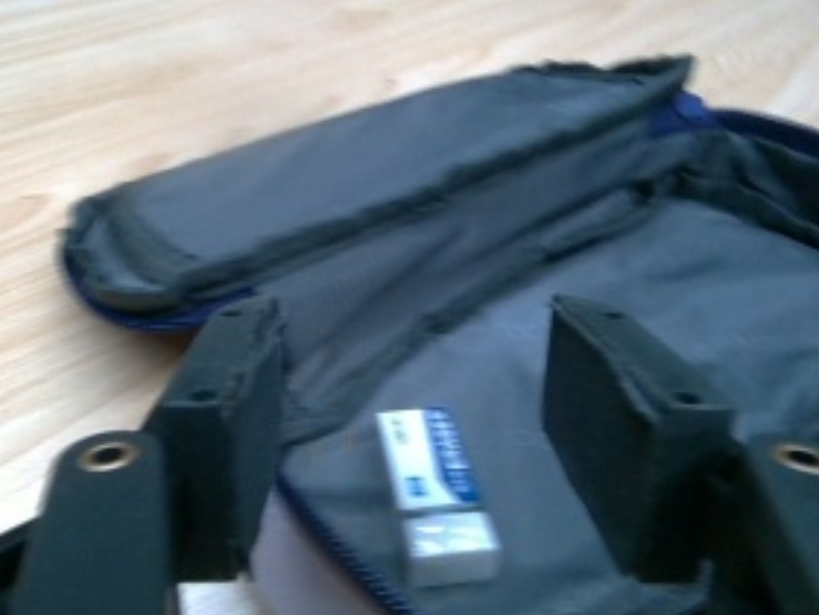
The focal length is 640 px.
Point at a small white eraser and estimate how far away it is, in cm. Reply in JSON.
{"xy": [451, 537], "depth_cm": 13.9}
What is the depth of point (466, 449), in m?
0.165
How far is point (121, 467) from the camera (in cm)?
6.7
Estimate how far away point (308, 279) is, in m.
0.165
